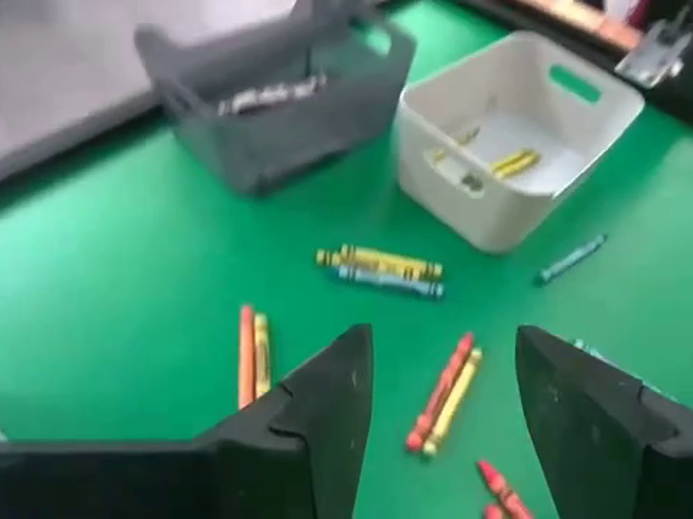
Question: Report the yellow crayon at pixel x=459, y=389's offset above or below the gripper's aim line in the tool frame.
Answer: The gripper should go 12.3 cm down.

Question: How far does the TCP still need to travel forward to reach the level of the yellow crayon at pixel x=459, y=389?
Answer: It's 15.8 cm.

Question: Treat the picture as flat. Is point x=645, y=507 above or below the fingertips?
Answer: Point x=645, y=507 appears below the fingertips in the picture.

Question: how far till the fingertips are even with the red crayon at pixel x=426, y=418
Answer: About 14.0 cm.

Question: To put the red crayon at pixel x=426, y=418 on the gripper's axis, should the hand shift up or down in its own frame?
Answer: Shift down.

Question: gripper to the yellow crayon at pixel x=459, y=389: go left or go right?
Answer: Easy: right.

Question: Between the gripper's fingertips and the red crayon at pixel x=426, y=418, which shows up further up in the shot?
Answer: In the shot, the gripper's fingertips appear further up.

